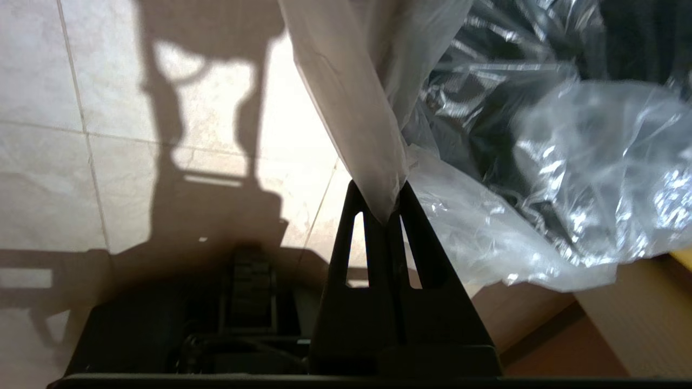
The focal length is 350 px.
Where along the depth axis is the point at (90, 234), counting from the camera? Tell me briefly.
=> It's 51.8 cm away.
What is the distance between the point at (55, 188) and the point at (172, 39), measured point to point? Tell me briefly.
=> Around 26.6 cm, point to point.
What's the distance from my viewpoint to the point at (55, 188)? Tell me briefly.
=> Close to 45.3 cm.
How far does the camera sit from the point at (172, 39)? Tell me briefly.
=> Approximately 35.7 cm.
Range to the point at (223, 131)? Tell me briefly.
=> About 43.9 cm from the camera.
